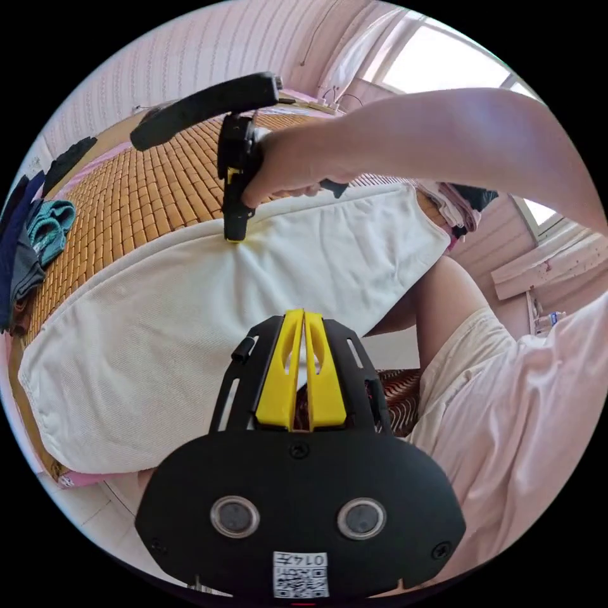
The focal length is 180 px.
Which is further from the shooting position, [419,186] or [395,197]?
[419,186]

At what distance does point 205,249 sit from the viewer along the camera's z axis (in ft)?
0.80

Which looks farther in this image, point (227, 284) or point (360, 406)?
point (227, 284)

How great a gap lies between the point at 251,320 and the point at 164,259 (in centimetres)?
17.2

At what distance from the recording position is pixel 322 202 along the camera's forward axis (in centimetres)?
33.3

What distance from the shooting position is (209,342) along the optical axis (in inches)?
8.41

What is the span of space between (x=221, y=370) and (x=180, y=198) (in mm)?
364

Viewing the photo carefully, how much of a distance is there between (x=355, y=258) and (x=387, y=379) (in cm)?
37.6

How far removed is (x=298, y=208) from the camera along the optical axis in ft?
1.02

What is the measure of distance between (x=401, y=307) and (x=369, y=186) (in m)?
0.38

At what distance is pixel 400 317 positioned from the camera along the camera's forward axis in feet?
1.80

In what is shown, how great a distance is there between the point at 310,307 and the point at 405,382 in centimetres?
35.2

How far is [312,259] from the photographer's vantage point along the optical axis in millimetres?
294

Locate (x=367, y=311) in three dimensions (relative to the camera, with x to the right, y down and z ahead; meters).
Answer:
(0.106, 0.001, 0.300)

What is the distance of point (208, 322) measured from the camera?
0.726 ft

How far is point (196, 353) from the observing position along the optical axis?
205 mm

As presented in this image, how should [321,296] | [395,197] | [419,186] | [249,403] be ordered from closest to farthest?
1. [249,403]
2. [321,296]
3. [395,197]
4. [419,186]

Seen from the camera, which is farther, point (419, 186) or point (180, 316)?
point (419, 186)

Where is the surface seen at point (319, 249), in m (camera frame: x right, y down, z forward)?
(0.023, -0.109, 0.305)

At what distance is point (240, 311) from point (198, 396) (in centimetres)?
12.9

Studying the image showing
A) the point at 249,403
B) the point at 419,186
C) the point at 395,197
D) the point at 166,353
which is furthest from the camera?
the point at 419,186

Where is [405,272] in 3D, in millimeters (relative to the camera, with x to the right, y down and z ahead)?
(226, -87, 366)

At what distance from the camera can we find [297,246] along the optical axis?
0.29m
